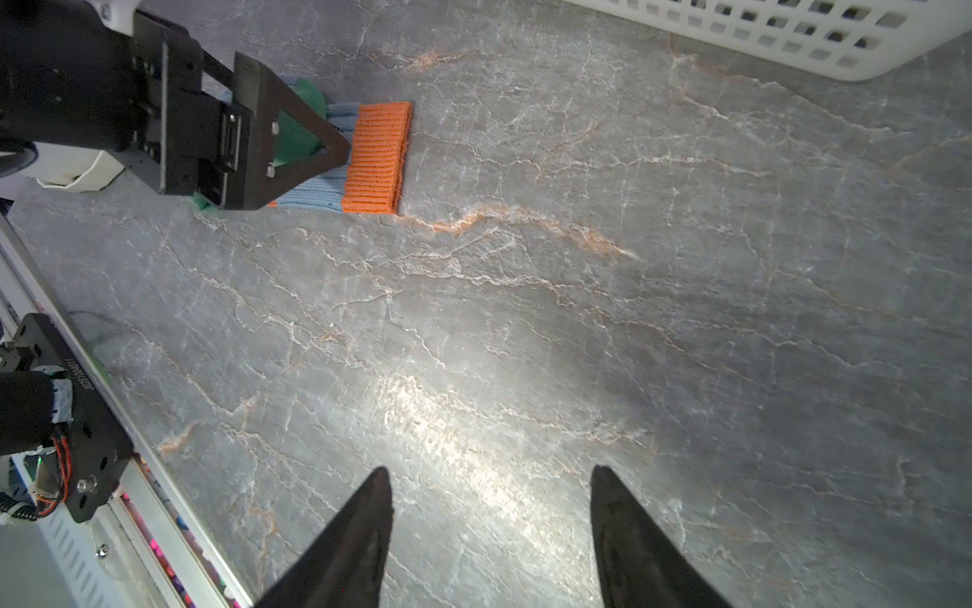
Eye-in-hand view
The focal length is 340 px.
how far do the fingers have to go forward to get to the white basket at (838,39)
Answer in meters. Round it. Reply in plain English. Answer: Along where the gripper points, the separation between its tips and the white basket at (838,39) is 0.10 meters.
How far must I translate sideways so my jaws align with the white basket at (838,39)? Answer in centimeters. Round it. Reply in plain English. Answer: The side-to-side move that centers the gripper on the white basket at (838,39) is 14 centimeters to the right.
